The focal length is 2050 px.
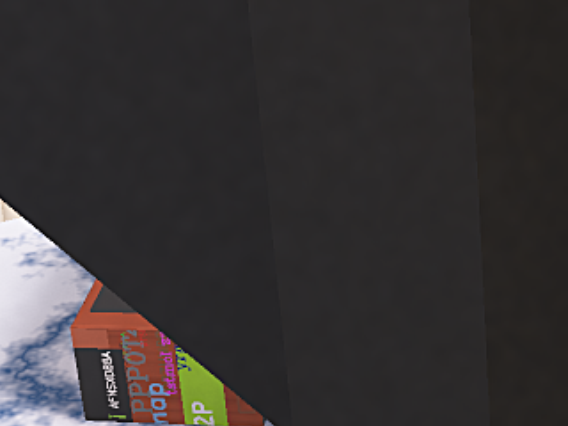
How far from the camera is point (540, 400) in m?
0.285

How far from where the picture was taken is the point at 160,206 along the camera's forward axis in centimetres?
42.2

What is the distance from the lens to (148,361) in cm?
58.5

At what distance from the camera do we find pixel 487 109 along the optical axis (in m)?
0.259

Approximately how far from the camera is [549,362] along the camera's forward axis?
0.928 feet

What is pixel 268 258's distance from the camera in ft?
1.267

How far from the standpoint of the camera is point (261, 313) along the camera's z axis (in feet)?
1.303

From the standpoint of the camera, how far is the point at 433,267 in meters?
0.280
